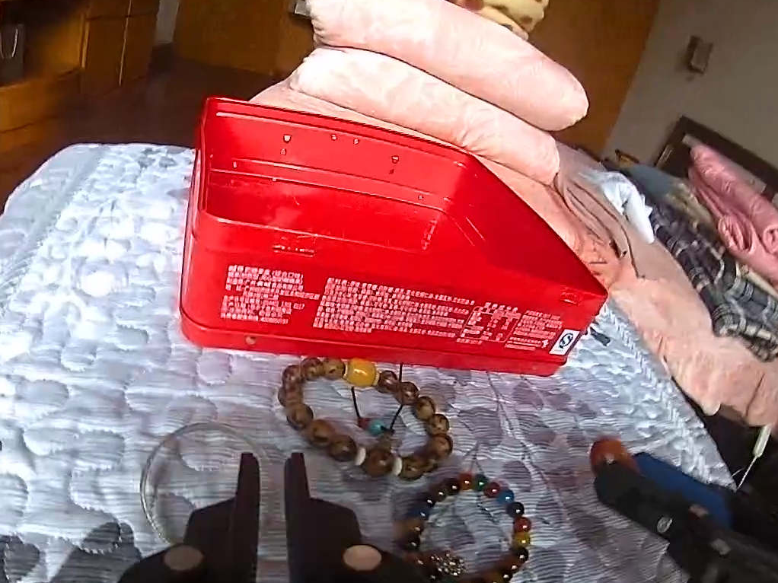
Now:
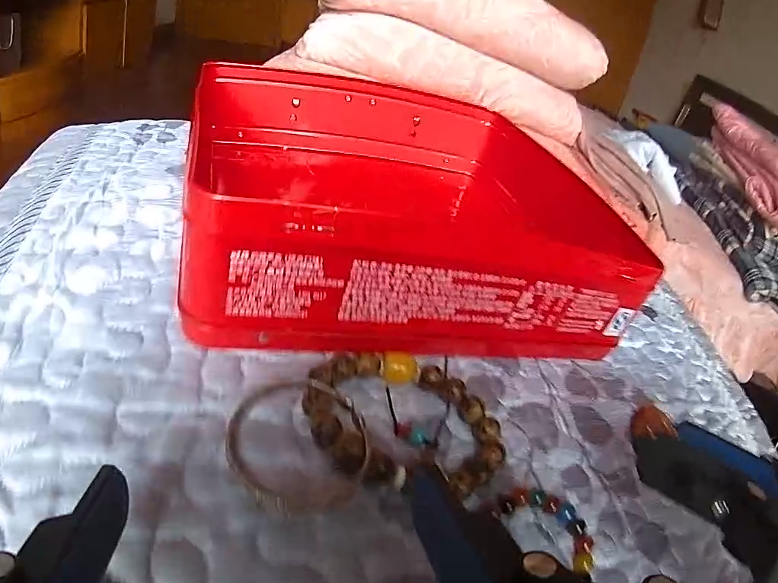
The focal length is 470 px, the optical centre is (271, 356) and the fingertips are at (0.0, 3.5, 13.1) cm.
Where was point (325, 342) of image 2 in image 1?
[302, 345]
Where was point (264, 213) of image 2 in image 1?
[257, 235]
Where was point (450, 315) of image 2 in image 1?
[408, 328]
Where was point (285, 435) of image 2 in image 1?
[266, 418]
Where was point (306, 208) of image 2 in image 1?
[291, 234]
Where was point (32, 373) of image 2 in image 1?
[52, 357]
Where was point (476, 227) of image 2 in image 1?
[443, 257]
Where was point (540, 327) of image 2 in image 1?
[488, 343]
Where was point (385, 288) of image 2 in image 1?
[353, 302]
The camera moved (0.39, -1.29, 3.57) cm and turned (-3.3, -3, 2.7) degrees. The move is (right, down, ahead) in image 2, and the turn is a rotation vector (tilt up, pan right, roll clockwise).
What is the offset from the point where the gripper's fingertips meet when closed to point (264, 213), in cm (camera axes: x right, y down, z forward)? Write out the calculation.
Same point in image 1: (257, 235)
Lens distortion: small
Without the rotation = (257, 235) rotated by (3.3, 3, -2.7) degrees = (275, 206)
Disparity in x = 275 − 264 = 11 px
Pixels from centre = 275 − 271 = 4 px
Depth = (focal length × move right − pixels from centre × move ahead) ÷ disparity = (470 × 0.39 − 4 × 3.57) ÷ 11 = (183.3 − 14.28) ÷ 11 = 169.02 ÷ 11 = 15.4 cm
Right of the camera = (x − centre x) × depth ÷ focal length = (264 − 271) × 15.4 ÷ 470 = -0.2 cm
Down from the camera = (y − centre y) × depth ÷ focal length = (213 − 356) × 15.4 ÷ 470 = -4.7 cm
Offset = (right, down, depth) − fingertips = (-0.2, -4.7, 15.4) − (0.0, 3.5, 13.1) = (-0.2, -8.2, 2.3) cm
Between the fingers? no
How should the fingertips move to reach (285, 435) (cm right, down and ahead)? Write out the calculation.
Same point in image 1: (266, 418)
Lens distortion: small
Without the rotation = (266, 418) rotated by (3.3, 3, -2.7) degrees = (293, 390)
Disparity in y = 390 − 435 = -45 px
Pixels from centre = 390 − 356 = 34 px
Depth = (focal length × move down − pixels from centre × move ahead) ÷ disparity = (470 × (-1.29) − 34 × 3.57) ÷ (-45) = (-606.3 − 121.38) ÷ (-45) = -727.68 ÷ (-45) = 16.2 cm
Right of the camera = (x − centre x) × depth ÷ focal length = (285 − 271) × 16.2 ÷ 470 = 0.5 cm
Down from the camera = (y − centre y) × depth ÷ focal length = (435 − 356) × 16.2 ÷ 470 = 2.7 cm
Offset = (right, down, depth) − fingertips = (0.5, 2.7, 16.2) − (0.0, 3.5, 13.1) = (0.5, -0.8, 3.1) cm
Between the fingers? no
